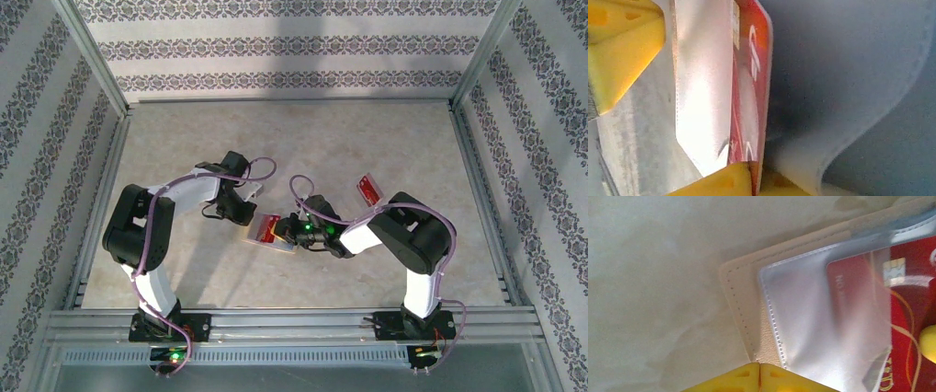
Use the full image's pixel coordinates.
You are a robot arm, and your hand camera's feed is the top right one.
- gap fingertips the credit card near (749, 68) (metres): 0.032
